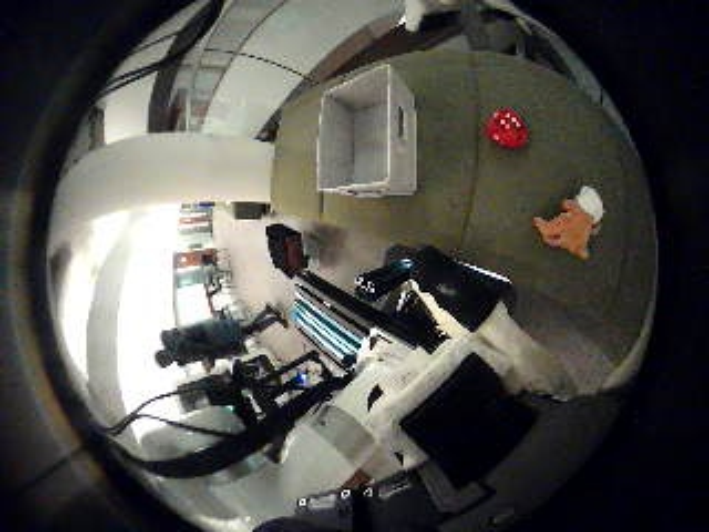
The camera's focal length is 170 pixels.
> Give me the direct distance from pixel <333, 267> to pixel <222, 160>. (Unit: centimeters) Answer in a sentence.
From pixel <333, 267> to pixel <222, 160> it is 126.7 cm.
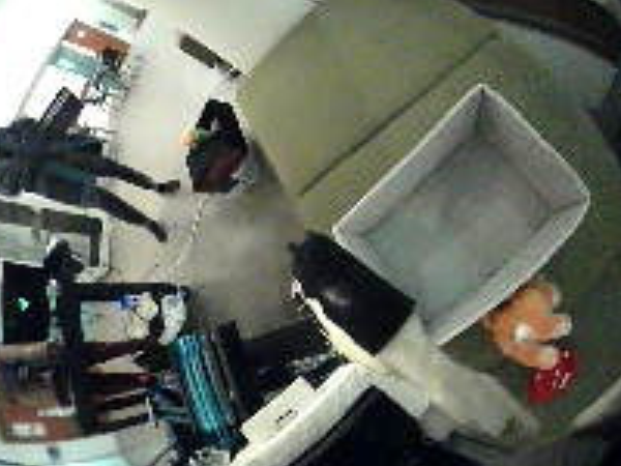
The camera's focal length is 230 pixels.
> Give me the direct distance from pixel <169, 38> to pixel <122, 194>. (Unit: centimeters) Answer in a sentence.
From pixel <169, 38> to pixel <122, 194> it is 307.3 cm.
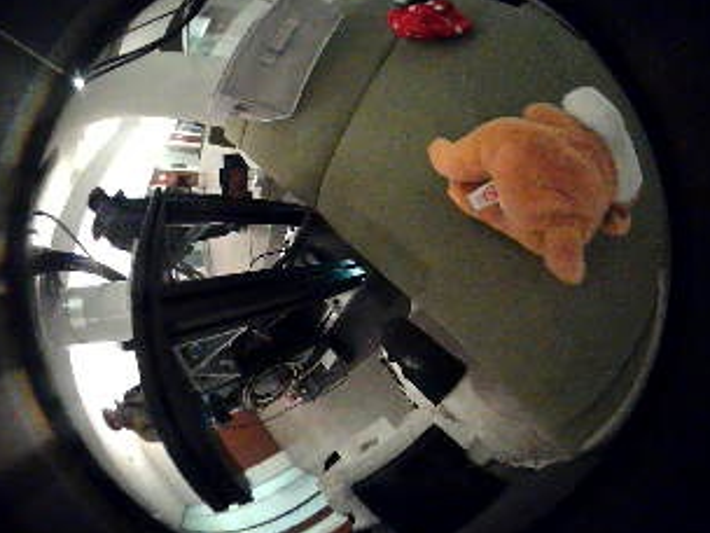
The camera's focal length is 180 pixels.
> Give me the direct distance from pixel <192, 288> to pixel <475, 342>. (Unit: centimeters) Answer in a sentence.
From pixel <192, 288> to pixel <475, 342> it is 30.1 cm.
